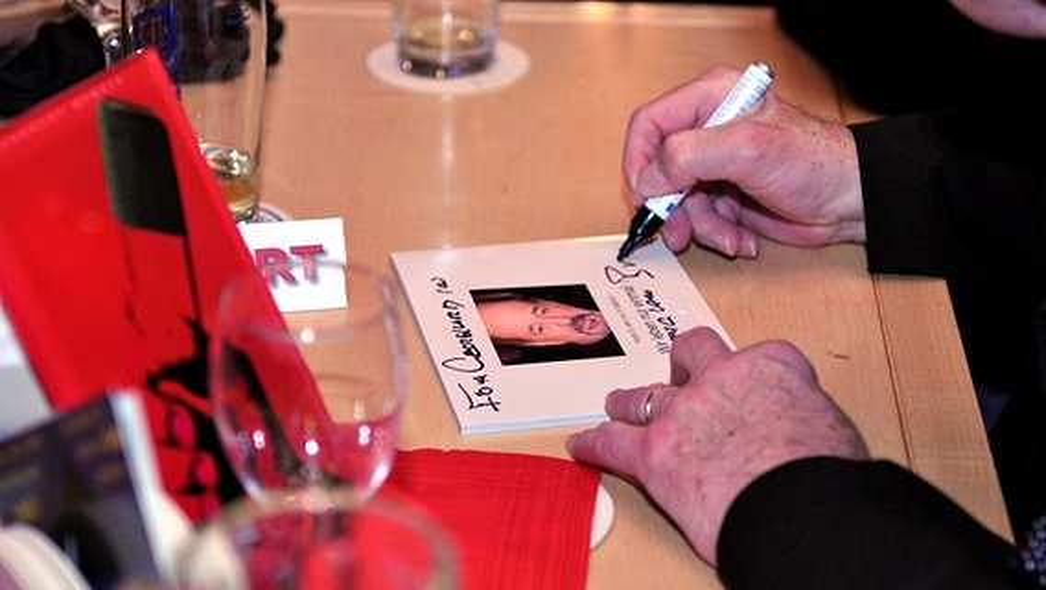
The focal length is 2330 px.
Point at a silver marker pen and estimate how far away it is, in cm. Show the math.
Location: (719, 117)
Endpoints: (617, 260), (767, 65)
Size in pixels = sqrt((767 - 617)^2 + (260 - 65)^2) = 246 px
Real size ≈ 13.6 cm
Depth = focal length * real size / size in pixels = 2330 * 13.6 / 246 = 128.8 cm
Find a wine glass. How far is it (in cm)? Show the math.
Location: (308, 378)
Endpoints: (302, 262), (313, 487)
Size in pixels = sqrt((313 - 302)^2 + (487 - 262)^2) = 225 px
Real size ≈ 9.5 cm
Depth = focal length * real size / size in pixels = 2330 * 9.5 / 225 = 98.4 cm
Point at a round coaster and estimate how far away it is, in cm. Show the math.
Location: (452, 85)
Endpoints: (371, 72), (529, 67)
Size in pixels = sqrt((529 - 371)^2 + (72 - 67)^2) = 158 px
Real size ≈ 10.1 cm
Depth = focal length * real size / size in pixels = 2330 * 10.1 / 158 = 148.9 cm
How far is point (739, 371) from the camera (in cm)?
109.5
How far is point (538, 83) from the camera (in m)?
1.480
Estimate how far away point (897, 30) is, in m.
1.542
